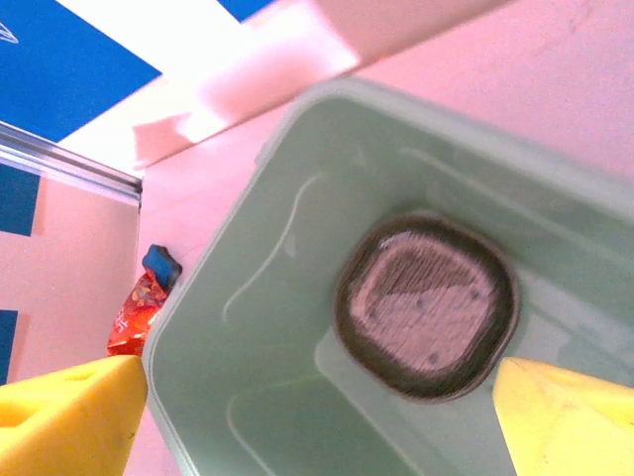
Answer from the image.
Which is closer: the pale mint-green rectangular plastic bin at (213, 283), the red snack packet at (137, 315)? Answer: pale mint-green rectangular plastic bin
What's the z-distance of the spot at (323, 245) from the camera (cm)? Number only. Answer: 33.5
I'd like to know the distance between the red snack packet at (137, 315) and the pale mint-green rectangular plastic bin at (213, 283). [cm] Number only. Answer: 26.7
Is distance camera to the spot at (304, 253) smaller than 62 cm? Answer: yes
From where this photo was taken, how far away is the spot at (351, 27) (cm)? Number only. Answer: 42.3
